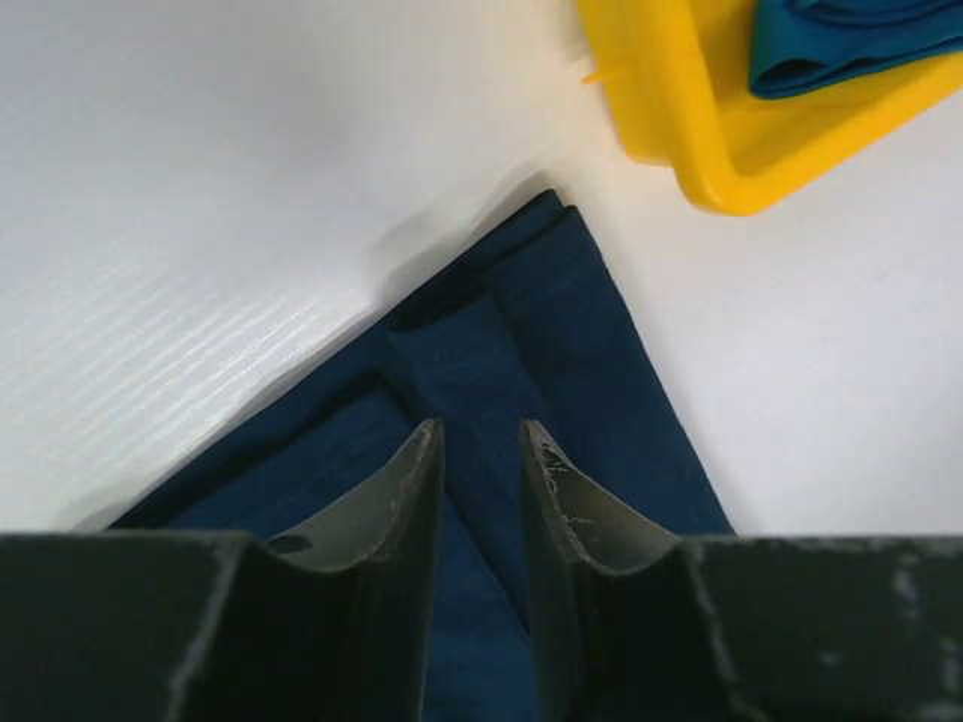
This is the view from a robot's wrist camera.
Q: Turning the picture 90 degrees clockwise into portrait, which half would hold the teal cloth at pixel (843, 45), the bottom or top?
A: Bottom
Q: Suppose the teal cloth at pixel (843, 45) and a cup placed at the exact middle of the image trade positions. Which way does the teal cloth at pixel (843, 45) travel, right or left?
A: Left
